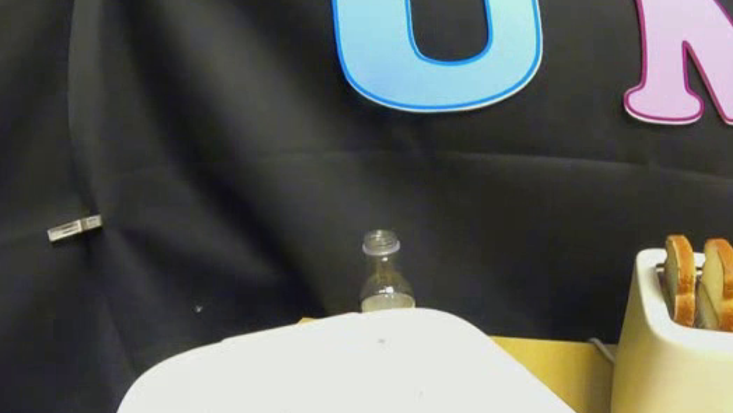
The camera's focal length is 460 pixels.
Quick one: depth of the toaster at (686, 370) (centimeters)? 25.3 cm
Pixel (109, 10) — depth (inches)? 27.0 in
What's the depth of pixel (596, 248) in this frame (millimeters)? 558 mm
